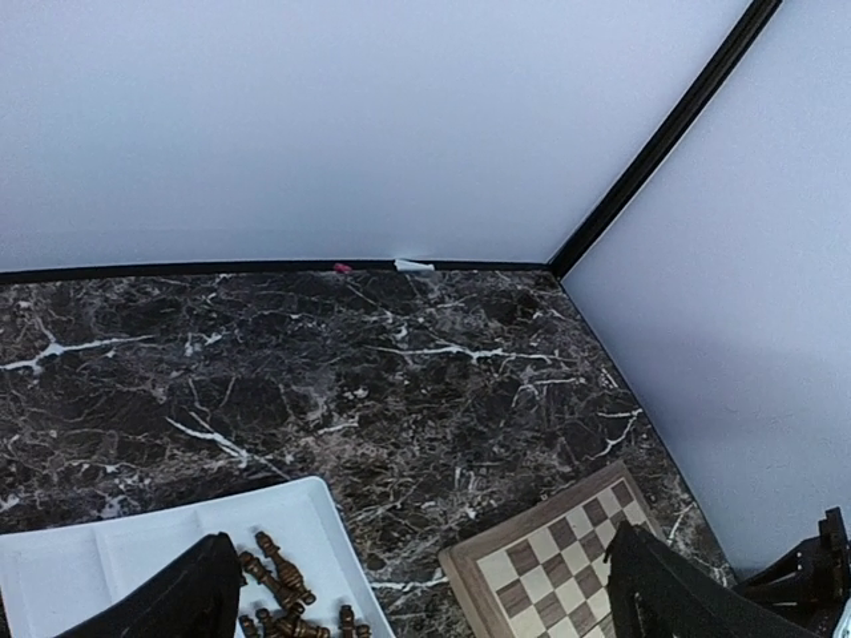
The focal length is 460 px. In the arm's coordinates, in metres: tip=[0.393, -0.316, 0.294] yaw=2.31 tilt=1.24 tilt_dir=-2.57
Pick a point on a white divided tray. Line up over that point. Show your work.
White divided tray: at (63, 574)
Spot straight below the gripper: (260, 634)
Gap right in the image ≈ -0.154 m
Gap up in the image ≈ 0.003 m
Image right, in the arm's axes = (cos(yaw), sin(yaw)) = (cos(2.31), sin(2.31)) = (-0.674, 0.739)
Image up, in the arm's axes = (-sin(yaw), cos(yaw)) = (-0.739, -0.674)
Move = gap right × image right + gap up × image up = -0.154 × (-0.674, 0.739) + 0.003 × (-0.739, -0.674) = (0.102, -0.116) m
Target = tip + move = (0.393, -0.316) + (0.102, -0.116) = (0.495, -0.432) m
Length of the move = √(0.102² + (-0.116)²) = 0.154 m
Lined up before moving (within 0.02 m)? 0.154 ≥ 0.02, so no
